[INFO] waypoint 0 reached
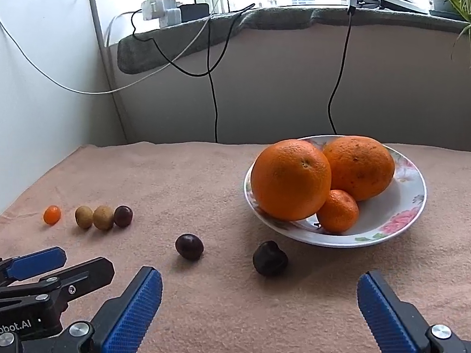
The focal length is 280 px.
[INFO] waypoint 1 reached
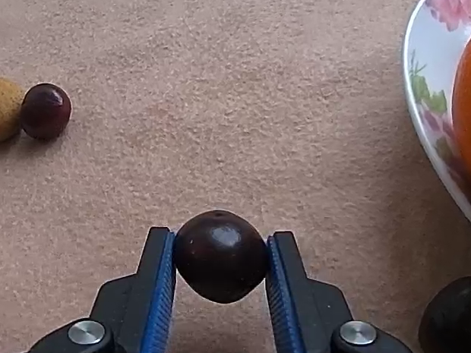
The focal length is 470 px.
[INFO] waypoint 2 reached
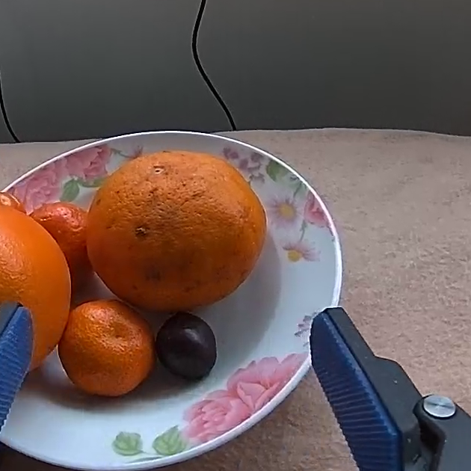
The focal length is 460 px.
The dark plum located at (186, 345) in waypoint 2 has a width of 25 mm.
